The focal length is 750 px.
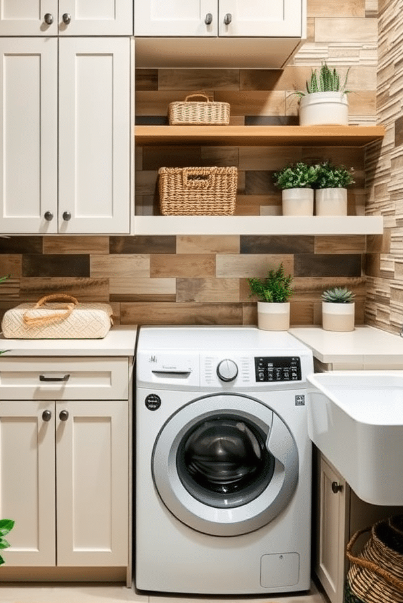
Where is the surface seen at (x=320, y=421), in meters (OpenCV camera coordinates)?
(0.37, 0.37, 2.34)

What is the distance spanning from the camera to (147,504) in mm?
2677

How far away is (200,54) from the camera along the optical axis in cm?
320

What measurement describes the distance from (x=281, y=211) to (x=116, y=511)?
1530mm

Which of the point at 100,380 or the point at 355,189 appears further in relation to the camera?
the point at 355,189

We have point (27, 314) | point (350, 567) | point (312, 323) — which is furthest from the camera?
point (312, 323)

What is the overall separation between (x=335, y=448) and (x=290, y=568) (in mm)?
789

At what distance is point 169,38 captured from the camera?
299 cm

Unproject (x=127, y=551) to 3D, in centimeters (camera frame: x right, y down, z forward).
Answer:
(-28, 94, 274)

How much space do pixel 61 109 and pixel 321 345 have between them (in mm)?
1365

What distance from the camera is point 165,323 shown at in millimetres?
3415

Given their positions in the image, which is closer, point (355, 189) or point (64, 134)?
point (64, 134)

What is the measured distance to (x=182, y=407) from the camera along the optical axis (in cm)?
266

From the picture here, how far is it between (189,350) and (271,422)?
39 cm

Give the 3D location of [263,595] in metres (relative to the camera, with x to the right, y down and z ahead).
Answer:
(0.23, 1.09, 2.72)

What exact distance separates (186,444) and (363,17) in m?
2.07

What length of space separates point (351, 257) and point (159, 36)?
1.30 meters

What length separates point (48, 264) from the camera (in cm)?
337

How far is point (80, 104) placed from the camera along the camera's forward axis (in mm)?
2962

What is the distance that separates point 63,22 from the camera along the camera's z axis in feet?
9.65

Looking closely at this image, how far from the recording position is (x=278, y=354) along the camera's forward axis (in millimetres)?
2715

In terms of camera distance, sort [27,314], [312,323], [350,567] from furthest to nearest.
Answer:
[312,323] > [27,314] > [350,567]

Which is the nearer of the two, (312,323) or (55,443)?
(55,443)
